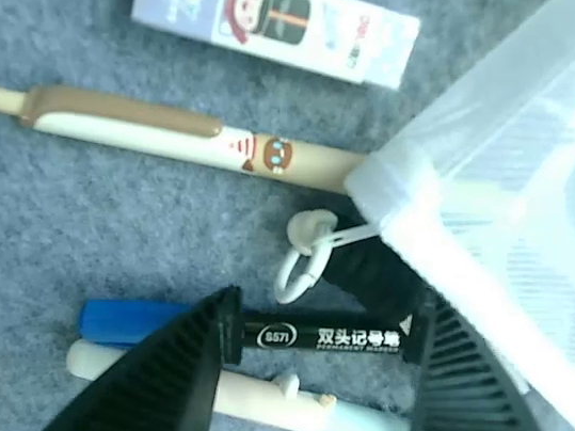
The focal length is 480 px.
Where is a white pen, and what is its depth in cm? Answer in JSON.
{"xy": [242, 396], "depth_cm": 14.7}
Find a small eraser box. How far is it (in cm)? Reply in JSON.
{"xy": [273, 18], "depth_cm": 10.2}
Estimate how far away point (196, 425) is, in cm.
9.6
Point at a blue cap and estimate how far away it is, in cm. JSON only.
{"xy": [122, 321], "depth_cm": 13.4}
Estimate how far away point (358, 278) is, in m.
0.126
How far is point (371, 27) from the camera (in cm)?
10.4
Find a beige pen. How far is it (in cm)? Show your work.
Location: (168, 130)
Edge pixels: (163, 156), (173, 108)
Span in pixels = √((173 - 163)² + (156 - 108)²) = 49 px
True span ≈ 1.2 cm
Distance from the camera = focal length · true span / span in pixels = 480 · 1.2 / 49 = 11.8 cm
